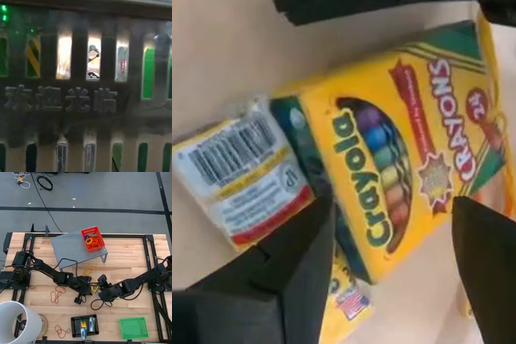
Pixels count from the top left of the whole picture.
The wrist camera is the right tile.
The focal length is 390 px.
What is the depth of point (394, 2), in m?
0.12
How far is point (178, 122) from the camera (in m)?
0.12
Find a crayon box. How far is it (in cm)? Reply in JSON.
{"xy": [402, 154], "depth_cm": 14.1}
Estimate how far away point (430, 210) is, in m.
0.15
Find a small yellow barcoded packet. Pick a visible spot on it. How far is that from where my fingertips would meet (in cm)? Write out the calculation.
Where the fingertips would meet: at (402, 210), depth: about 10.9 cm
Small yellow barcoded packet: at (239, 180), depth: about 12.2 cm
Forward = object depth - fingertip depth = 12.2 - 10.9 = 1.3 cm
Right of the fingertips: about -5.0 cm
Down from the fingertips: about -0.7 cm
Total distance = sqrt(forward^2 + right^2 + down^2) = sqrt(1.3^2 + (-5.0)^2 + (-0.7)^2) = 5.2 cm
